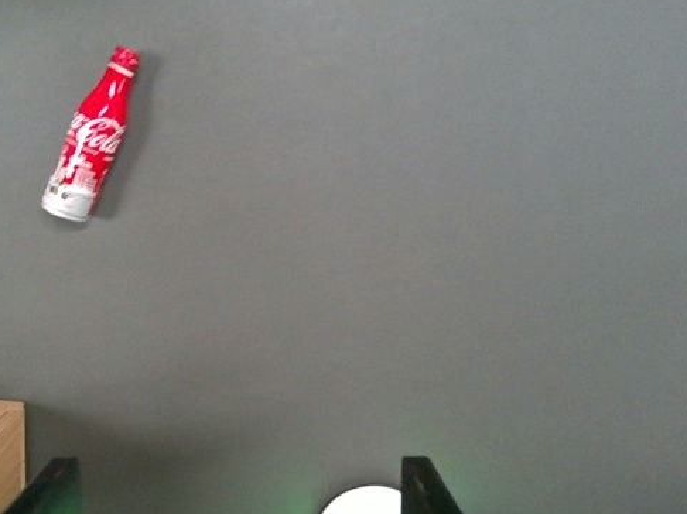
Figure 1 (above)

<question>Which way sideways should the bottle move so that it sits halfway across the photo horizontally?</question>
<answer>right</answer>
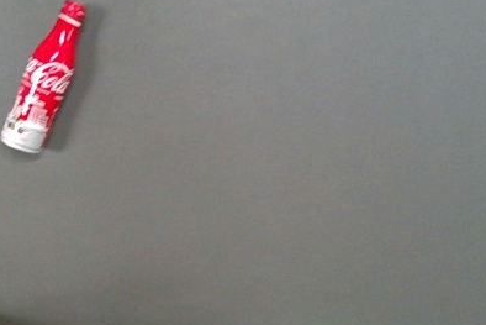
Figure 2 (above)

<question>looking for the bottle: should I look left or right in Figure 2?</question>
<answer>left</answer>
